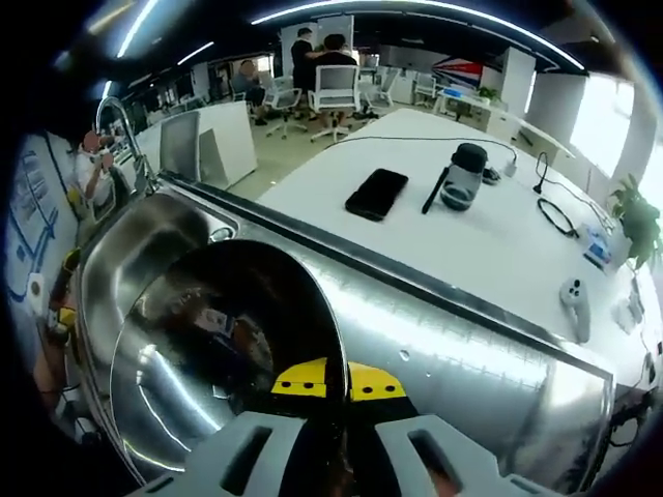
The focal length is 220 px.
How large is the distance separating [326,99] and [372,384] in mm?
2515

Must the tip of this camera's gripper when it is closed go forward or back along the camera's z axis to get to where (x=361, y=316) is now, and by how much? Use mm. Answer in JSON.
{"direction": "forward", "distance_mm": 85}

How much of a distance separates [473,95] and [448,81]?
1.454 m

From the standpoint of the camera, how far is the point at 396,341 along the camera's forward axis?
0.195m

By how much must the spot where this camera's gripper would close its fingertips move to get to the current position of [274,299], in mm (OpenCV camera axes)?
(-62, -23, 27)

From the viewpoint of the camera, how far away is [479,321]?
198mm

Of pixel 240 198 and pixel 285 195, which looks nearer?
pixel 240 198

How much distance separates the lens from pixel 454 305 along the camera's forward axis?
20.8 centimetres

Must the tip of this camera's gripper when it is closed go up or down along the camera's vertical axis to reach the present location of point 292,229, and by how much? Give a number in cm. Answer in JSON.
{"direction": "up", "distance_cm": 8.9}

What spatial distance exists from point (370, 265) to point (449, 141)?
27.33 inches

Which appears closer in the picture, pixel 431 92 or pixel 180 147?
pixel 180 147

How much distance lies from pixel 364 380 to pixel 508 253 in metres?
0.389

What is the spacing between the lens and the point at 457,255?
322 millimetres

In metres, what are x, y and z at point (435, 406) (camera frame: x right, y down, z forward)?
(0.083, 0.136, 0.151)

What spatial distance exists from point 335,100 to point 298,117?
1565mm

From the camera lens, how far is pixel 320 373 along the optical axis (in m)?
0.087

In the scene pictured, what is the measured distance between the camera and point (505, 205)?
1.389 ft

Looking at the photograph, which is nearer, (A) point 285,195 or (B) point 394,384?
(B) point 394,384

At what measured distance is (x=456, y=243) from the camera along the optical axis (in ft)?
1.106

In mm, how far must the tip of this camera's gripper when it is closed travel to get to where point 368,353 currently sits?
71

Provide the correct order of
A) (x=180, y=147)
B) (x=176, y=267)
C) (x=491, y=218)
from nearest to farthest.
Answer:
(x=176, y=267)
(x=491, y=218)
(x=180, y=147)

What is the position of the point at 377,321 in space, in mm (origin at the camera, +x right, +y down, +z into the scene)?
(34, 65, 209)

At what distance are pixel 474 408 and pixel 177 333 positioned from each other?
28.3cm

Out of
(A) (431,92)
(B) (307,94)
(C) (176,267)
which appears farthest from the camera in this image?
(A) (431,92)

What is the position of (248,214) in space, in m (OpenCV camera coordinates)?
(-0.141, -0.060, 0.301)

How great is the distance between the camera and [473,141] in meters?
0.703

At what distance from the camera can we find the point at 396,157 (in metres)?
0.526
